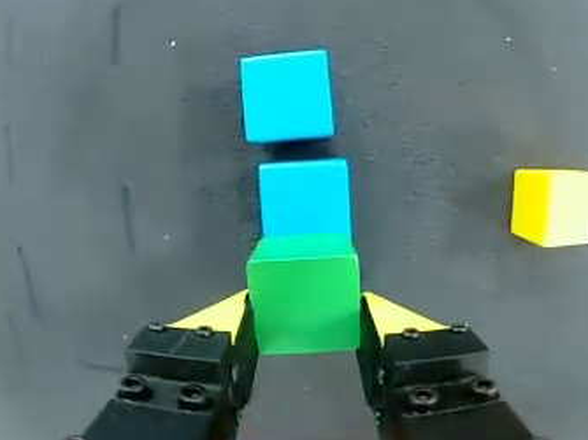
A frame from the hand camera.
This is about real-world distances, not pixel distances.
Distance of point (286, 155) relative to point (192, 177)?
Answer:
Roughly 0.043m.
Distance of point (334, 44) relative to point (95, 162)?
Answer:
Roughly 0.125m.
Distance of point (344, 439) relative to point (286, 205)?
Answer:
Roughly 0.139m.
